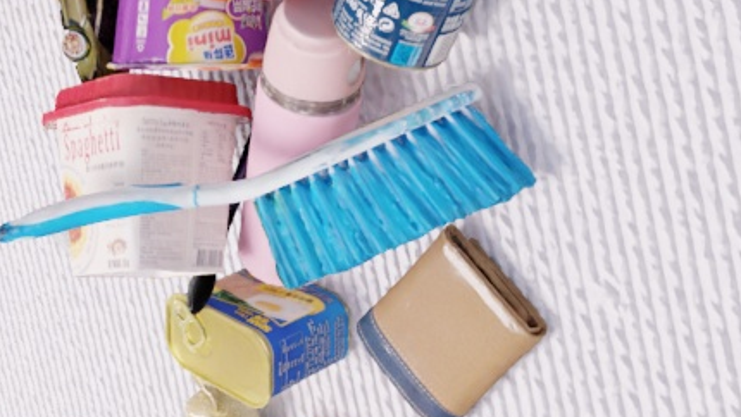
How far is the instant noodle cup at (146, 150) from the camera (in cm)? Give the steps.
Edge pixels: (43, 120), (248, 120)
True span: about 13.4 cm
Span in the image = 248 - 43 = 205 px
Focal length: about 1580 px
Depth = focal length * true span / span in the image = 1580 * 13.4 / 205 = 103.3 cm
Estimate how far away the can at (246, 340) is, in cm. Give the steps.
Edge pixels: (165, 340), (349, 340)
True span: about 12.5 cm
Span in the image = 349 - 165 = 184 px
Depth = focal length * true span / span in the image = 1580 * 12.5 / 184 = 107.3 cm
